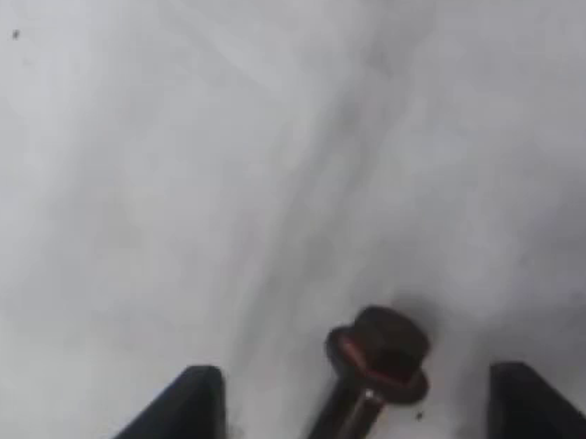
1. Find the depth of point (581, 234).
(a) 2.7 inches
(b) 4.8 inches
(c) 1.6 inches
(b)
2. If I drew a straight line from point (456, 73) to point (581, 282), how long would it be?
(a) 3.4 inches
(b) 1.8 inches
(c) 6.4 inches
(b)
3. Point (153, 11) to point (581, 234), how far?
(a) 3.6 inches
(b) 11.8 inches
(c) 6.6 inches
(a)
4. the depth at point (153, 11)?
(a) 3.9 inches
(b) 7.8 inches
(c) 5.5 inches
(c)
5. What distance separates point (345, 220) from the camera?
(a) 2.5 inches
(b) 11.2 inches
(c) 5.3 inches
(c)
6. Need to know how much deeper point (140, 277) is than point (456, 73).
(a) 1.9 inches
(b) 3.7 inches
(c) 0.9 inches
(d) 7.5 inches
(c)
